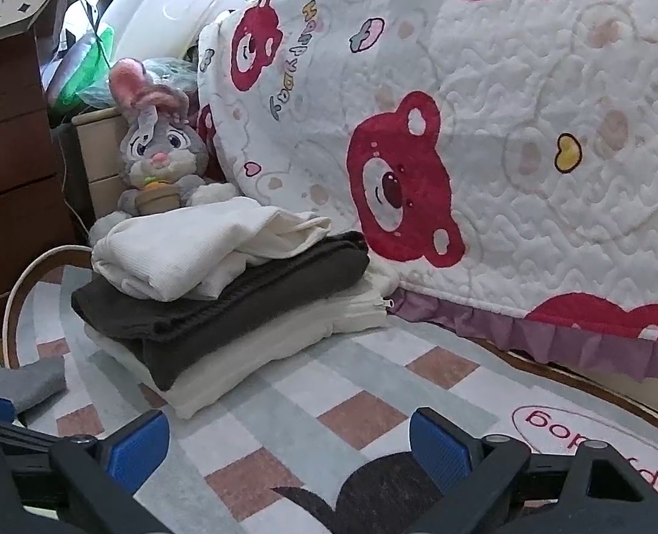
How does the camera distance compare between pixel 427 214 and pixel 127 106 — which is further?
pixel 127 106

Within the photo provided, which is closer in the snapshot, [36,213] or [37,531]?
[37,531]

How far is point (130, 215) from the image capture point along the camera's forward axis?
847 millimetres

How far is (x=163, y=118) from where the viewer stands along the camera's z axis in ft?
3.035

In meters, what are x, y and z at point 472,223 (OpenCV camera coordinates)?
(0.182, -0.057, 0.551)

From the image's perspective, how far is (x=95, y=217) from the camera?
1.019 metres

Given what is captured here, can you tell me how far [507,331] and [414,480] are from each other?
0.251 meters

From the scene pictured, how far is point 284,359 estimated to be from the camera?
56.4 centimetres

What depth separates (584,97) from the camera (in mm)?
387

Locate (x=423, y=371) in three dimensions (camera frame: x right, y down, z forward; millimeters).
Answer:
(112, 121, 513)

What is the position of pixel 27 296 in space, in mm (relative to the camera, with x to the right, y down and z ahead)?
(-540, 41, 682)

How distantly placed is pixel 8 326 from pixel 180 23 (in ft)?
3.489

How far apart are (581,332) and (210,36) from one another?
1062mm

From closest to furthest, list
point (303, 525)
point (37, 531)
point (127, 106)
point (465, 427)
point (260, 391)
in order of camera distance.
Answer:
point (37, 531), point (303, 525), point (465, 427), point (260, 391), point (127, 106)

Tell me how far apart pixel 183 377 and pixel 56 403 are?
0.223 m

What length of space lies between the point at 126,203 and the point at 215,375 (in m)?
0.579

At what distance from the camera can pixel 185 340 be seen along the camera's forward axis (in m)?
0.429

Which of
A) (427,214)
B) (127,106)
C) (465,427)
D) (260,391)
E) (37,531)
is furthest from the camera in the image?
(127,106)

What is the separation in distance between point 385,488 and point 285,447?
0.364ft

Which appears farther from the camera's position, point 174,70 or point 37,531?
point 174,70

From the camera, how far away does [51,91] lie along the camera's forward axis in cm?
87.3

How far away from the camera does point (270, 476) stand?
37.6 centimetres

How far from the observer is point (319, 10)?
713 millimetres
